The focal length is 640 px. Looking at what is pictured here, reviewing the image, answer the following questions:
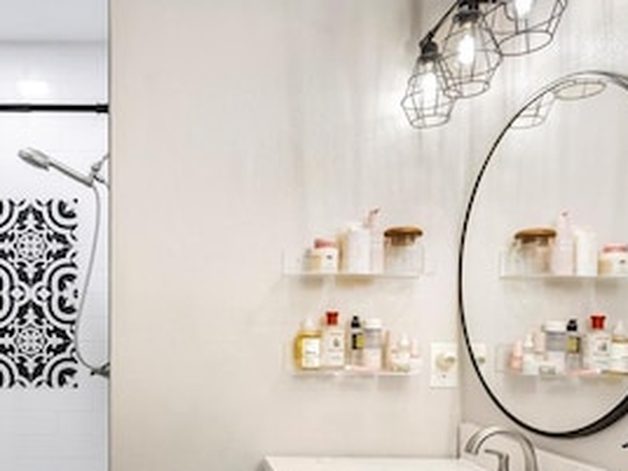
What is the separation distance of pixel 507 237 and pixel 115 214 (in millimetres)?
1013

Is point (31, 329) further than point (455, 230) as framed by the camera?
Yes

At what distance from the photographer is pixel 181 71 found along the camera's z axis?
1.86 m

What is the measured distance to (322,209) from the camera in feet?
6.26

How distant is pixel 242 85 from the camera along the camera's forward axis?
1.90m

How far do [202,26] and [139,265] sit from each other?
71cm

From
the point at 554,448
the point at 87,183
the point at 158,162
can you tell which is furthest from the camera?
the point at 87,183

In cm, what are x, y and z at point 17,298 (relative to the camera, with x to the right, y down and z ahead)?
(-119, 25, 236)

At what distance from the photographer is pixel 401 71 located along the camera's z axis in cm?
202

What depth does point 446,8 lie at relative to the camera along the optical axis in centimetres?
208

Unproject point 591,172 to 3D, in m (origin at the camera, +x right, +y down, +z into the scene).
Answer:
(0.53, -0.11, 1.48)

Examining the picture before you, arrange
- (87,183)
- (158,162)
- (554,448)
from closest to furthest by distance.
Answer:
1. (554,448)
2. (158,162)
3. (87,183)

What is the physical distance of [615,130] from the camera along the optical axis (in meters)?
1.42

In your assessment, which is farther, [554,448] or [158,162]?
[158,162]

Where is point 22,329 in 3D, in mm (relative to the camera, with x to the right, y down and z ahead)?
(-1177, 371, 2358)

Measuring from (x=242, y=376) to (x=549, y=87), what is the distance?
1.02 metres

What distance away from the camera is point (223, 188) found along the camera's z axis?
6.05 feet

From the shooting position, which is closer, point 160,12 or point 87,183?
point 160,12

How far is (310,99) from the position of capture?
76.4 inches

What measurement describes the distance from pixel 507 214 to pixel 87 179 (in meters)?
1.39

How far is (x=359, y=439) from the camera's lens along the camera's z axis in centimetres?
185

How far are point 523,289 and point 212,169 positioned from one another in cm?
86

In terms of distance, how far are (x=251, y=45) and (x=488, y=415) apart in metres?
1.22
